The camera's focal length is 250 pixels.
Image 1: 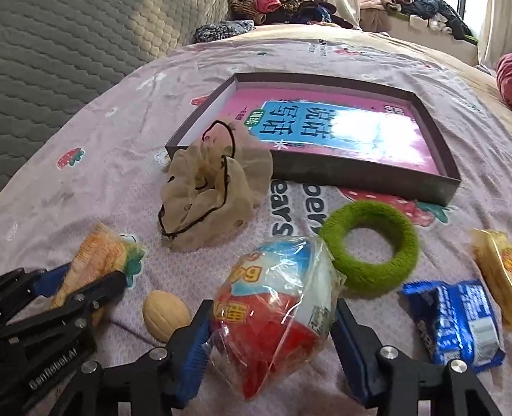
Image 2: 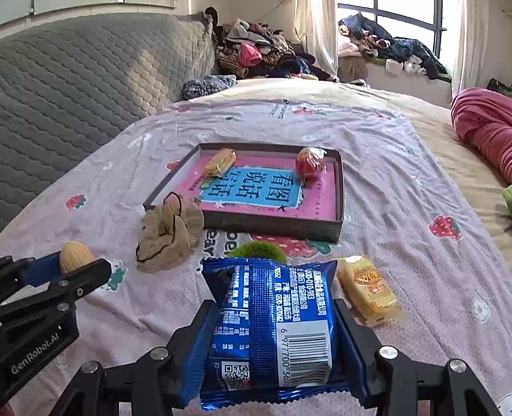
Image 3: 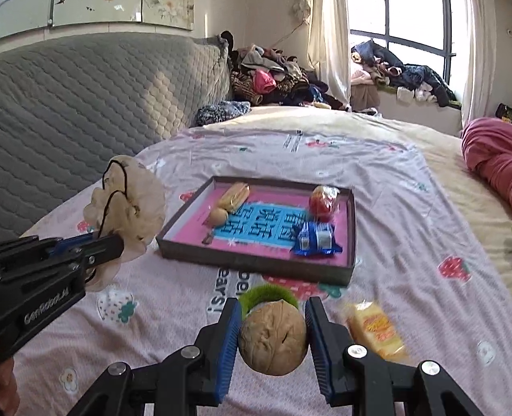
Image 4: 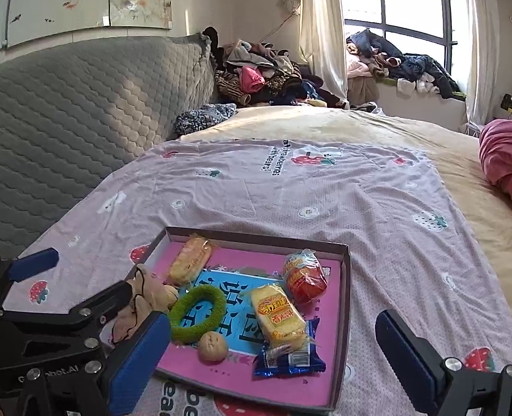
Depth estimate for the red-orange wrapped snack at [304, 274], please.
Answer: 27.3 centimetres
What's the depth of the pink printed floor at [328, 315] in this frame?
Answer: 27.0 centimetres
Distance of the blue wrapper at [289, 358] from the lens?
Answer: 21.1 centimetres
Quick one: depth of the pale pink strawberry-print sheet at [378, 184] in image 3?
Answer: 53.3 centimetres
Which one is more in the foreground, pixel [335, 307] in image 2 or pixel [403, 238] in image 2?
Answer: Pixel [335, 307] in image 2
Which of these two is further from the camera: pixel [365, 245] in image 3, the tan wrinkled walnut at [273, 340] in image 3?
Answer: Pixel [365, 245] in image 3
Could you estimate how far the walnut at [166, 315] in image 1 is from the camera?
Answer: 13.3 centimetres
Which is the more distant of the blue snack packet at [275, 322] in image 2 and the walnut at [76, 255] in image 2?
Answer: The walnut
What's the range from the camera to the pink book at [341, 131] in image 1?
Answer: 28.4 centimetres
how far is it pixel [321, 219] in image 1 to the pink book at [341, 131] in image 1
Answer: 14.4 centimetres
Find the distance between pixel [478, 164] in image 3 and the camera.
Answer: 59.9 centimetres
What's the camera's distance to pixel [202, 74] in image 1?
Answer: 48.5 centimetres
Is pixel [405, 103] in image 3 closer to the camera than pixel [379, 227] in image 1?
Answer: No
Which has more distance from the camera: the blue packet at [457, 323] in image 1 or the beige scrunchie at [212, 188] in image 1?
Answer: The beige scrunchie
